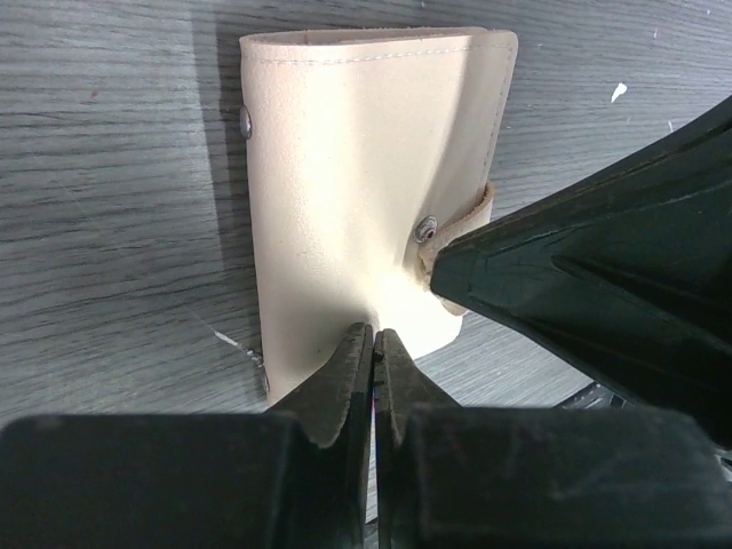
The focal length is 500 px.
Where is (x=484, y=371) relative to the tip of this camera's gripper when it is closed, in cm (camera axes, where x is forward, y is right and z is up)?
(8.3, 5.5, -2.7)

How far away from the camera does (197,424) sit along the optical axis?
3.5 centimetres

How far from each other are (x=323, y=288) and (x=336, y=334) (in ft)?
0.062

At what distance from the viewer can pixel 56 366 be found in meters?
0.109

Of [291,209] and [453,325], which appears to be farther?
[453,325]

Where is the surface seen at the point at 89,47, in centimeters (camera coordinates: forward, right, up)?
(8.8, -4.9, 4.0)

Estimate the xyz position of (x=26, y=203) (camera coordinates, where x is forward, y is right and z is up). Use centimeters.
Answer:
(9.2, -6.3, 1.3)

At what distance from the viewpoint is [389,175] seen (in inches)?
4.87

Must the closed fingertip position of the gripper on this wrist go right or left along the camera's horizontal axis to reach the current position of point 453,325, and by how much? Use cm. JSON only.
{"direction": "right", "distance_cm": 3.1}

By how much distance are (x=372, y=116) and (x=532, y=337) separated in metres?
0.068

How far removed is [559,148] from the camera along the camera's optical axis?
0.628ft

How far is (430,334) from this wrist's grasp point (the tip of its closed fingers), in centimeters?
3.2

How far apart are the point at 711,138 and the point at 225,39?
9.8 cm

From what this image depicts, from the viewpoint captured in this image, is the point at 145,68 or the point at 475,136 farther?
the point at 475,136

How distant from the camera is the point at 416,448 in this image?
3.4cm

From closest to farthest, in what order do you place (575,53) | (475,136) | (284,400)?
1. (284,400)
2. (475,136)
3. (575,53)

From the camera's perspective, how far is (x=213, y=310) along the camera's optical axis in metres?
0.127

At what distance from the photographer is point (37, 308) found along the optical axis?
101 mm

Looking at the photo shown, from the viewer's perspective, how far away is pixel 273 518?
33 millimetres

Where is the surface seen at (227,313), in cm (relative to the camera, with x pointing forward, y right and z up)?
(13.0, -3.6, -1.0)

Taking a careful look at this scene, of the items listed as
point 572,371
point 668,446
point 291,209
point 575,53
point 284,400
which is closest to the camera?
point 668,446

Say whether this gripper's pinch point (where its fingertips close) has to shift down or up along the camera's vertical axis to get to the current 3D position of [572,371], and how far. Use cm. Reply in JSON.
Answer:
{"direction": "down", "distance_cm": 4.2}

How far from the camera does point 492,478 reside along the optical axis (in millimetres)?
31

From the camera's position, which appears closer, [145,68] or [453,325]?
[145,68]

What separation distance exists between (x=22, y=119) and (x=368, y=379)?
0.081 meters

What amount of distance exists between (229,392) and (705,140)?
0.130 meters

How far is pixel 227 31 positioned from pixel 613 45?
0.152m
